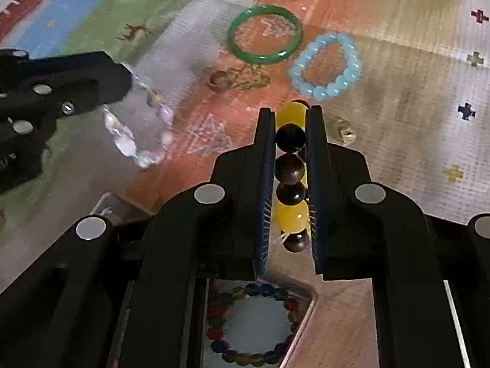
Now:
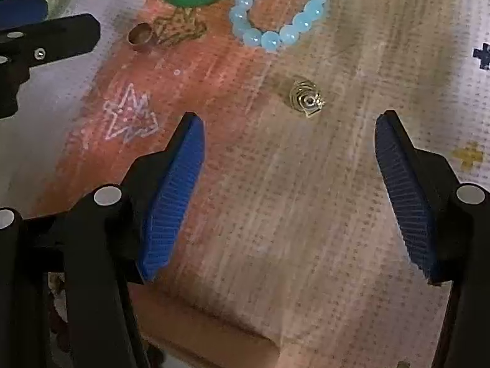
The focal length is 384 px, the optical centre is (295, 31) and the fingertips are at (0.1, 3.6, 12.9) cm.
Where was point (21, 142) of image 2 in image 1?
[104, 150]
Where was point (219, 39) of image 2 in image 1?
[280, 89]
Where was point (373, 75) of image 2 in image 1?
[390, 120]
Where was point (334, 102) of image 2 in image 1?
[363, 136]
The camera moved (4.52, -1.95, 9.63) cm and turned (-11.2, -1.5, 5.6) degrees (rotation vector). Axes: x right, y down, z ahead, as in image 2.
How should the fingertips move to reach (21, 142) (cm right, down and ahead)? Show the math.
Same point in image 1: (104, 150)
Lens distortion: too large to triangulate
Depth by eye ~ 21.1 cm
Right of the camera ~ -19.4 cm
Down from the camera ~ 7.9 cm
Offset = (right, down, depth) - fingertips = (-19.4, 7.9, 21.1) - (0.1, 3.6, 12.9) = (-19.5, 4.3, 8.2) cm
Is that point where the fingertips would close? no
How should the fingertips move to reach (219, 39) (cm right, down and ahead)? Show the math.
Same point in image 1: (280, 89)
Lens distortion: small
Corrected for the turn = (280, 89) rotated by (11.2, 1.5, -5.6) degrees = (292, 14)
Shift in x = 292 - 219 = 73 px
Pixels from centre = 292 - 295 = -3 px
Depth = (focal length * move right - pixels from centre * move ahead) / shift = (384 * 4.52 - (-3) * 9.63) / 73 = (1735.68 - (-28.89)) / 73 = 1764.57 / 73 = 24.2 cm
Right of the camera = (x - centre x) * depth / focal length = (219 - 295) * 24.2 / 384 = -4.8 cm
Down from the camera = (y - centre y) * depth / focal length = (39 - 31) * 24.2 / 384 = 0.5 cm
Offset = (right, down, depth) - fingertips = (-4.8, 0.5, 24.2) - (0.1, 3.6, 12.9) = (-4.9, -3.1, 11.3) cm
Is that point where the fingertips would close? no
